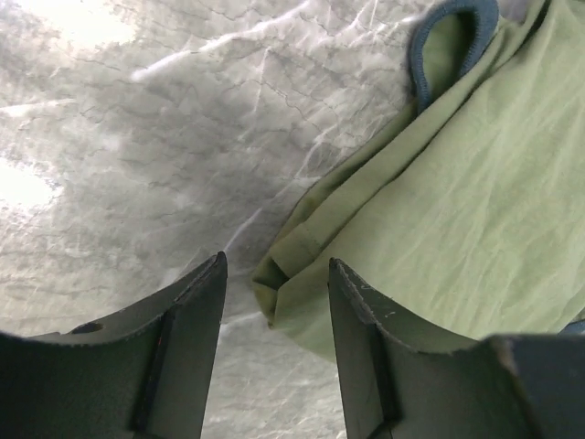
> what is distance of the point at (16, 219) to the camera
Looks like 13.7 cm.
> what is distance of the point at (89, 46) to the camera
Looks like 12.7 cm.
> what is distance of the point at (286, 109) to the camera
Looks like 16.5 cm.
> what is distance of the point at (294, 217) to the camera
Looks like 18.4 cm.
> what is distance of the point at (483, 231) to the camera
Looks like 20.9 cm.
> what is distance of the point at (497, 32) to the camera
Looks like 17.5 cm.
